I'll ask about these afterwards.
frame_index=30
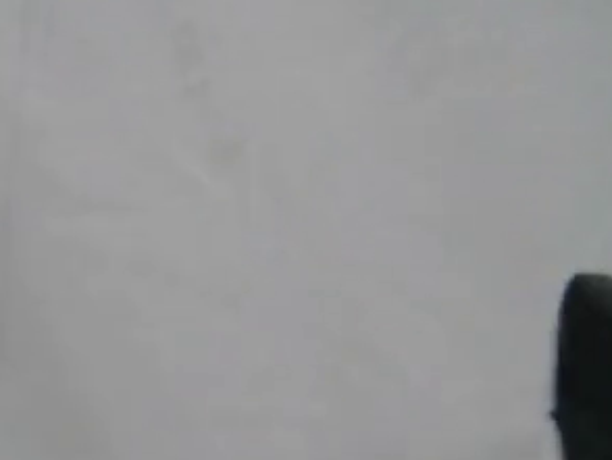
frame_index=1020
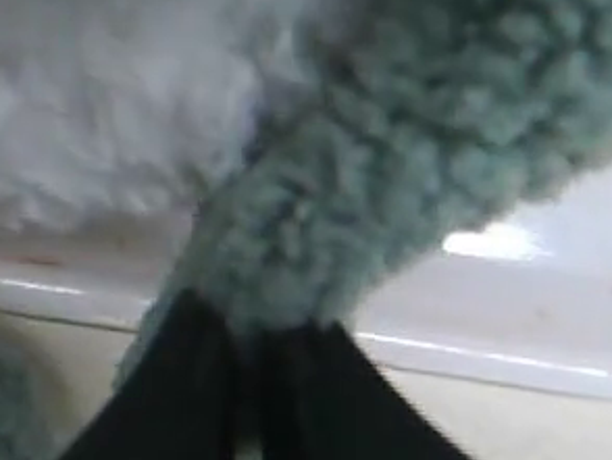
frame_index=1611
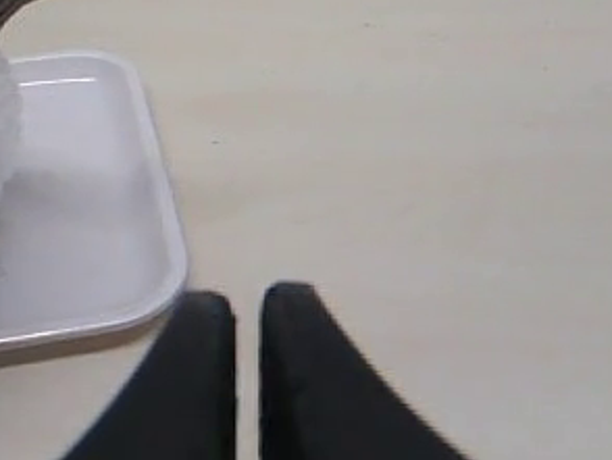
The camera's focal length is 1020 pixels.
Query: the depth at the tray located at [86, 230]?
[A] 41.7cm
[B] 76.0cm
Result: [A] 41.7cm
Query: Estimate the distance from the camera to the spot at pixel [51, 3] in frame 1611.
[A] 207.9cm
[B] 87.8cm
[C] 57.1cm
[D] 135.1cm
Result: [C] 57.1cm
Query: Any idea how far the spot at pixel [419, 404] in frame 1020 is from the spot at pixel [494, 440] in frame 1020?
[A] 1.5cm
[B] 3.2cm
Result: [A] 1.5cm
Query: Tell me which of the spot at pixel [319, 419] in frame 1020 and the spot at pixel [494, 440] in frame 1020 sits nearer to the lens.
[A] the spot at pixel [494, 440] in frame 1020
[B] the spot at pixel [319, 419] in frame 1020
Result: [B] the spot at pixel [319, 419] in frame 1020
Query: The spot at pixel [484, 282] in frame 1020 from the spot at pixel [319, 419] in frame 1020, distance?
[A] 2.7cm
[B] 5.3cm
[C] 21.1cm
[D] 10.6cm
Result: [D] 10.6cm
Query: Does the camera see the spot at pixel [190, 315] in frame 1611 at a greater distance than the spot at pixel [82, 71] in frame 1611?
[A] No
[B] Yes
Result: [A] No
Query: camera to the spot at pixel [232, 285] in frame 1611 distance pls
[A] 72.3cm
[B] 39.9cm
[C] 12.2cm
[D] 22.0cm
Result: [B] 39.9cm
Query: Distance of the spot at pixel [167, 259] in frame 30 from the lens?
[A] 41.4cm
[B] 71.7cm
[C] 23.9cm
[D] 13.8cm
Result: [B] 71.7cm
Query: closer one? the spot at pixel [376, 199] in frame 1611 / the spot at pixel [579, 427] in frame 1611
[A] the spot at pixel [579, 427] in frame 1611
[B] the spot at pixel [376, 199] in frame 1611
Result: [A] the spot at pixel [579, 427] in frame 1611
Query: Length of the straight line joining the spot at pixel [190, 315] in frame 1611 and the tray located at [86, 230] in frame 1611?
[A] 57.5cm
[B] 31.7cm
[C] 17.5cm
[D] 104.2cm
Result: [B] 31.7cm
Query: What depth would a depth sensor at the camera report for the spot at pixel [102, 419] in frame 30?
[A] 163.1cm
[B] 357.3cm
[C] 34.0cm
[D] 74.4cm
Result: [D] 74.4cm
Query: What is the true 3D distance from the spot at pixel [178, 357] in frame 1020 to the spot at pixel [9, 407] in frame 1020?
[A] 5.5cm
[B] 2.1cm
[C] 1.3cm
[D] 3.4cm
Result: [A] 5.5cm
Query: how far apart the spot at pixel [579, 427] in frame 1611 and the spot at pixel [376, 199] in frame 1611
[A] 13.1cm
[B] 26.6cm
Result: [A] 13.1cm
